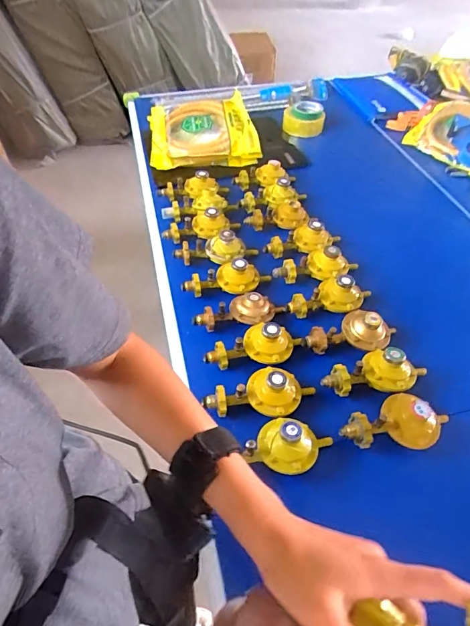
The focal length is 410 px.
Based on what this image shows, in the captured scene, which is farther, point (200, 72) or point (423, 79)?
point (200, 72)

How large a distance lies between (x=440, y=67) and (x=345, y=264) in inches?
37.44

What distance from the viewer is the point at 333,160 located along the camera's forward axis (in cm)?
124.4

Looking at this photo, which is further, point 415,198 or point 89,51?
point 89,51

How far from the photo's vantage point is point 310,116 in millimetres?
1190

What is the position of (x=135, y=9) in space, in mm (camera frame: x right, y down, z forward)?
(-494, -1513, 2015)

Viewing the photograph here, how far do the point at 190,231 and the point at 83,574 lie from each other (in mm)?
685

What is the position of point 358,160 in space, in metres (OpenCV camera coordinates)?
(0.374, -0.464, 1.228)

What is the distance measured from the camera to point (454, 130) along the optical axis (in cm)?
106.6

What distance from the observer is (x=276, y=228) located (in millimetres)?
928

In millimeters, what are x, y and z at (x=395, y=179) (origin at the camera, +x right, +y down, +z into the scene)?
(439, -366, 1110)

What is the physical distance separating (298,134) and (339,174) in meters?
0.188

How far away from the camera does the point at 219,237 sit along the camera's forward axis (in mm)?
835

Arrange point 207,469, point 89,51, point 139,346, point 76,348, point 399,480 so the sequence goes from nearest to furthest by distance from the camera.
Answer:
point 76,348 → point 207,469 → point 139,346 → point 399,480 → point 89,51

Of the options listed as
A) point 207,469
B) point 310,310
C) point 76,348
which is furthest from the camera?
point 310,310

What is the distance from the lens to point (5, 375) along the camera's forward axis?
219 mm

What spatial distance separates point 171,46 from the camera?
2.289 meters

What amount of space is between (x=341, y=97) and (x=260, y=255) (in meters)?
0.865

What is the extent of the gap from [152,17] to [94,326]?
247.7 cm

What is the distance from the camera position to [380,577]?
0.823 ft

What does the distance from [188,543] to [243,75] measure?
277.1cm

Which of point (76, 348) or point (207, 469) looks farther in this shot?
point (207, 469)

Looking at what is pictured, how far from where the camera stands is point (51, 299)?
222 millimetres
